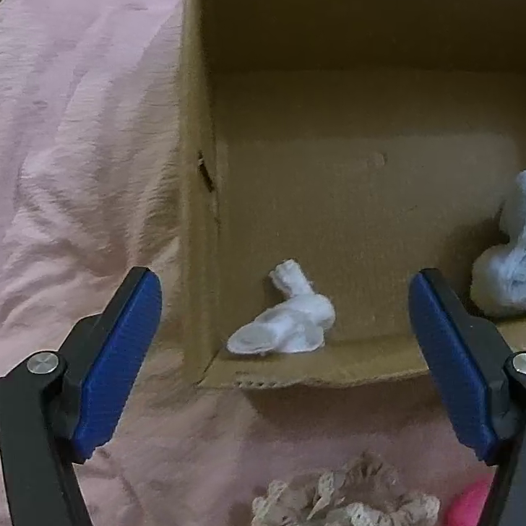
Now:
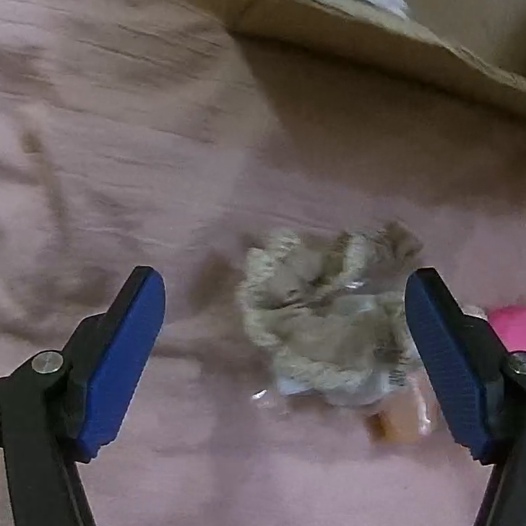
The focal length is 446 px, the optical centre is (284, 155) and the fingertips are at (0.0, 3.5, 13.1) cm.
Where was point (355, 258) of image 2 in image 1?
[327, 488]
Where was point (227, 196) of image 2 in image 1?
[235, 467]
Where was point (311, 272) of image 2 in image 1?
[299, 503]
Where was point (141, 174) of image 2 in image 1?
[176, 465]
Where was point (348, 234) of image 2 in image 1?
[320, 474]
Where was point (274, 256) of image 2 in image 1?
[271, 498]
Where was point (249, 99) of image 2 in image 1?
[235, 402]
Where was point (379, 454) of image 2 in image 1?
out of view
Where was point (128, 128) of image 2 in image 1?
[159, 440]
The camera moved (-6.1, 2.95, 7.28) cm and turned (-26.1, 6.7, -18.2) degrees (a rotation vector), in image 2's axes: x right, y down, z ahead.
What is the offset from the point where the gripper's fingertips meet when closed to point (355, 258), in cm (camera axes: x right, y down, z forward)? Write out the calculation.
Match in image 1: (327, 488)
Lens distortion: too large to triangulate
Depth ≈ 13.8 cm
Right of the camera ≈ 2.3 cm
Down from the camera ≈ 3.3 cm
Offset = (right, down, depth) − fingertips = (2.3, 3.3, 13.8) − (0.0, 3.5, 13.1) = (2.3, -0.2, 0.7) cm
Between the fingers? maybe
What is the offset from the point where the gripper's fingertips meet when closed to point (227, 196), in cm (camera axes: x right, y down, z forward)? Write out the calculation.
Match in image 1: (235, 467)
Lens distortion: too large to triangulate
Depth ≈ 14.4 cm
Right of the camera = (x − centre x) × depth / focal length = (227 − 284) × 14.4 / 446 = -1.8 cm
Down from the camera = (y − centre y) × depth / focal length = (196 − 155) × 14.4 / 446 = 1.3 cm
Offset = (right, down, depth) − fingertips = (-1.8, 1.3, 14.4) − (0.0, 3.5, 13.1) = (-1.8, -2.2, 1.3) cm
Between the fingers? no
